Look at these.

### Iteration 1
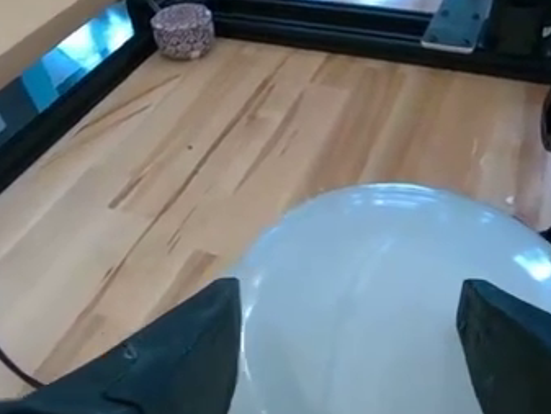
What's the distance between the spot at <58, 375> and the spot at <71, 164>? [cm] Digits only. 18.9
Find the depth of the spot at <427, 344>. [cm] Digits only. 12.4
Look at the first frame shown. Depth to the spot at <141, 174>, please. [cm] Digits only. 43.0
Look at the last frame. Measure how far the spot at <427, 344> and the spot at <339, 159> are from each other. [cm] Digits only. 31.1

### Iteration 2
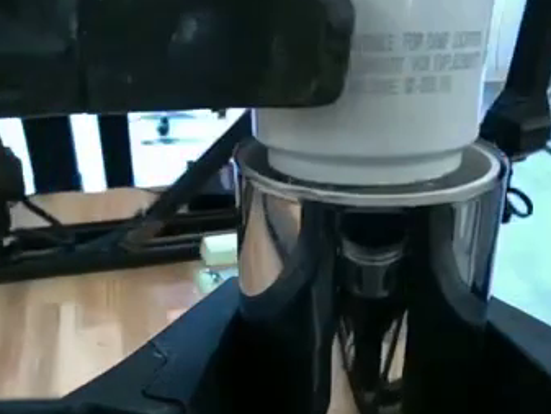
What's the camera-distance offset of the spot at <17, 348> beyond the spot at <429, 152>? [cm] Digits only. 44.9
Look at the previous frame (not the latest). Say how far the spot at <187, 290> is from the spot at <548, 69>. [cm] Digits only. 36.6
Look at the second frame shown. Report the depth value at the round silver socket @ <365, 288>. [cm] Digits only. 7.1
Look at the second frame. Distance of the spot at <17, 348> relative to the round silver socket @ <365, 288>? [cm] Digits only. 53.3
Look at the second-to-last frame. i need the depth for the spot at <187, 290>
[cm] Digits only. 35.1
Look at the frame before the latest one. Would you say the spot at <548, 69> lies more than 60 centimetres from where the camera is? no
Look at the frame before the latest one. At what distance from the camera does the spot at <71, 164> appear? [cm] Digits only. 44.4
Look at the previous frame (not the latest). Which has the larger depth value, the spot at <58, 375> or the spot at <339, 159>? spot at <339, 159>
